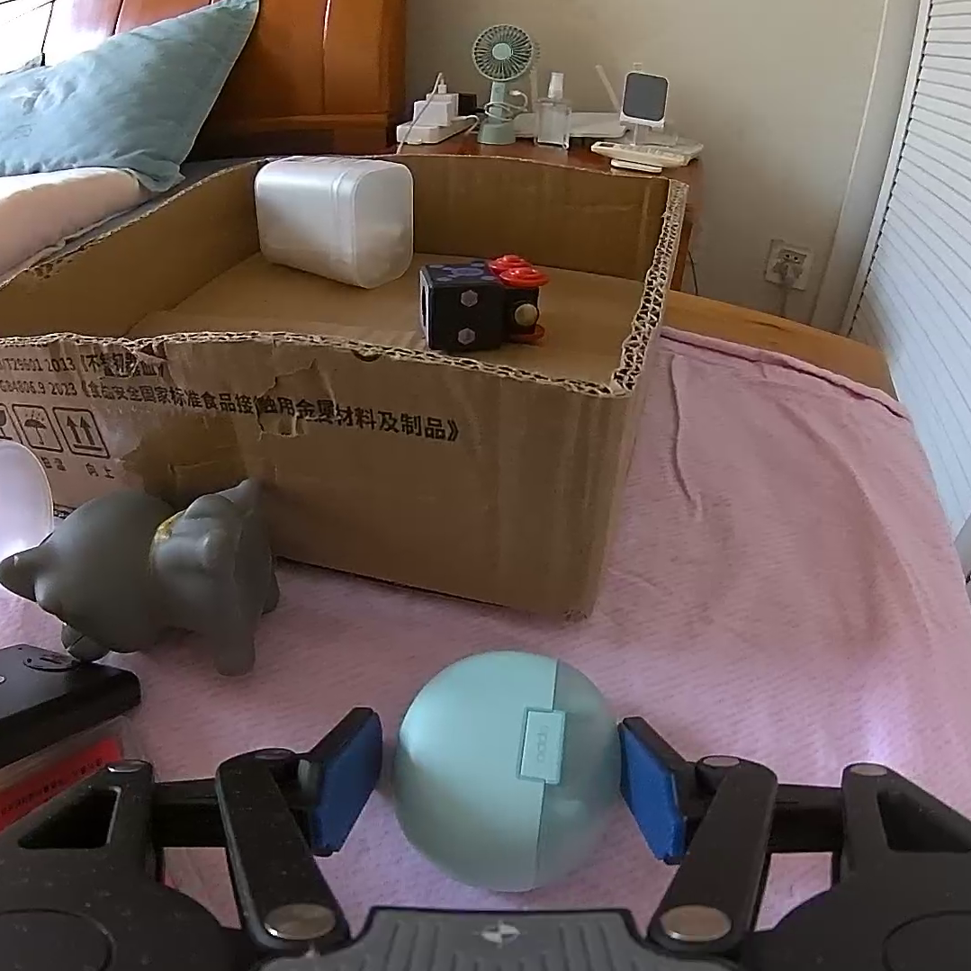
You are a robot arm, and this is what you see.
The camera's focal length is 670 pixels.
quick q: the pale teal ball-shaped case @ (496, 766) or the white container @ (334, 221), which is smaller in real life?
the pale teal ball-shaped case

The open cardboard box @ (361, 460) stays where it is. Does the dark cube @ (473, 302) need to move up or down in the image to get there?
down

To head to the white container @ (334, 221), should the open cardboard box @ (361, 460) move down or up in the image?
up

